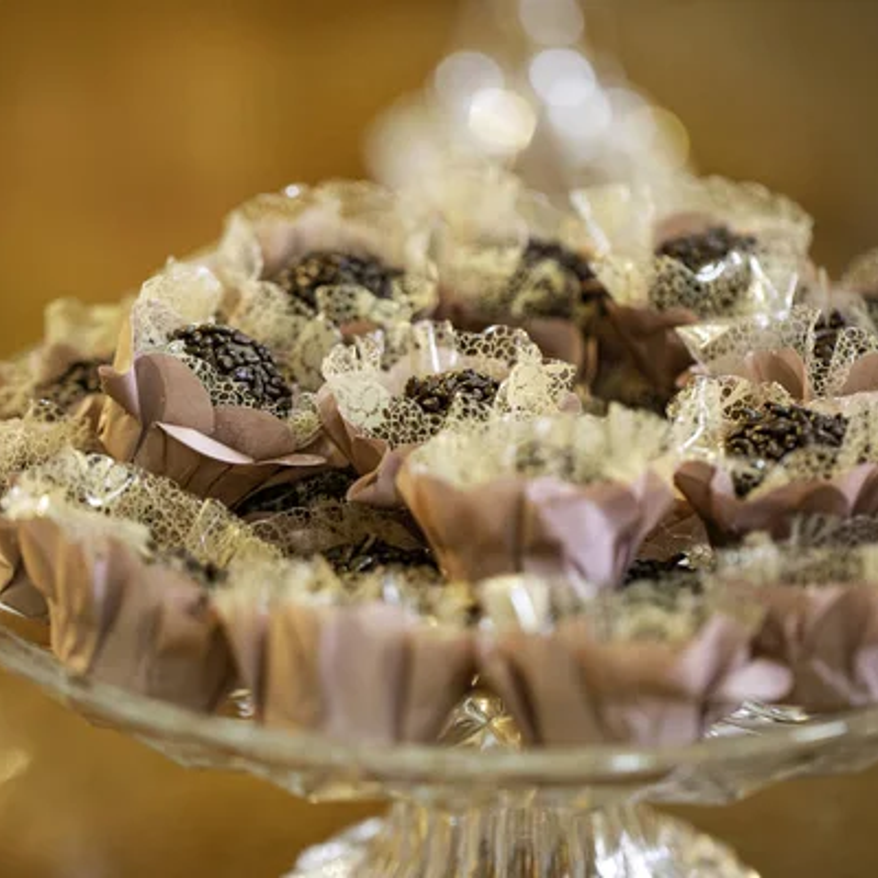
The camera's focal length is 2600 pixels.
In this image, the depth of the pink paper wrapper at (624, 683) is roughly 47.5 cm.
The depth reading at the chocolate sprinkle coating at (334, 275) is 60.6 cm.
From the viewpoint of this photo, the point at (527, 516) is 49.4 cm away.
